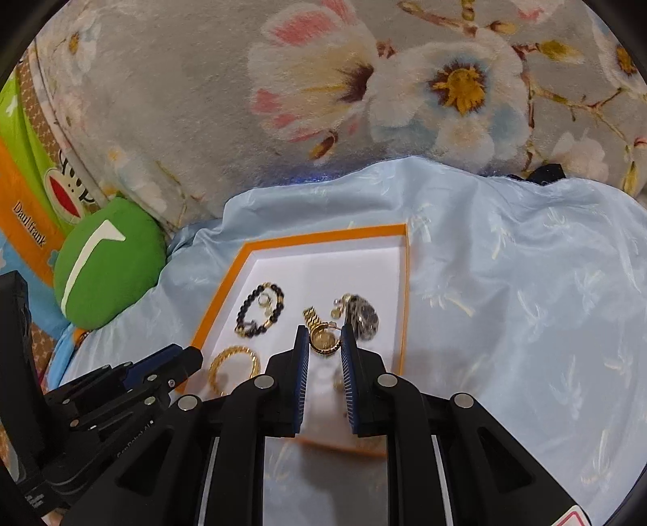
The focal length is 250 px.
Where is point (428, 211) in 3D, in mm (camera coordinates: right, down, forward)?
(113, -67, 253)

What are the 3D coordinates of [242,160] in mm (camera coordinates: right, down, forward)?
(-129, -173, 346)

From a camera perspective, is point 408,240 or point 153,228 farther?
point 153,228

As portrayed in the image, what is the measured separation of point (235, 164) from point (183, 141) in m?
0.102

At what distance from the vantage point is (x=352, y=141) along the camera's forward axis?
0.296m

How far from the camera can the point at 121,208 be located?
17.17 inches

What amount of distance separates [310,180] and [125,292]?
1.425 ft

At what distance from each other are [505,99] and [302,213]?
0.308 m

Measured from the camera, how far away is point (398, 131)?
27.0 cm

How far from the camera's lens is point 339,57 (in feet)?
0.653

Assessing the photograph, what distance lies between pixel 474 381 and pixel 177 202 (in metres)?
0.547

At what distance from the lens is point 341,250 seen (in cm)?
28.3

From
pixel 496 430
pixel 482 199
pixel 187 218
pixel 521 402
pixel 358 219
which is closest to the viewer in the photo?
pixel 496 430

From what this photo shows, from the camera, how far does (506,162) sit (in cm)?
25.7

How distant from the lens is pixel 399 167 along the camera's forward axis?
0.911ft

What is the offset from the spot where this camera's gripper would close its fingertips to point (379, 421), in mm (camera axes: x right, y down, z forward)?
(14, 5, -70)

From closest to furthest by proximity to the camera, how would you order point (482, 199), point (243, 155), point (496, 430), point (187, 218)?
point (496, 430) < point (482, 199) < point (243, 155) < point (187, 218)

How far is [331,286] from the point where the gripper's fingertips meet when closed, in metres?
0.129

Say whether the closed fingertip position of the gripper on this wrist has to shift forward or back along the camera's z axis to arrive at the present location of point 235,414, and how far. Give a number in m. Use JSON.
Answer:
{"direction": "back", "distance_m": 0.070}

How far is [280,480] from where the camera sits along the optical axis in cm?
13.8

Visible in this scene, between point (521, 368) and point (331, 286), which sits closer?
point (521, 368)

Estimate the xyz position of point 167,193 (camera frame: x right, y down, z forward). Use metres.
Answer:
(-0.317, -0.158, 0.412)

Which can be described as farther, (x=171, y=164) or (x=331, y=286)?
(x=171, y=164)

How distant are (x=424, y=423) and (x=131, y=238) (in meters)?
0.589

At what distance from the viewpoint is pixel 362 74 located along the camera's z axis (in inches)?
8.44

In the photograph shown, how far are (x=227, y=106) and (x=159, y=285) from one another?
0.312 m

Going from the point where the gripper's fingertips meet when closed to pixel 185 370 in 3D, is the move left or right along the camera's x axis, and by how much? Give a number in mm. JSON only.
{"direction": "left", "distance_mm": 96}
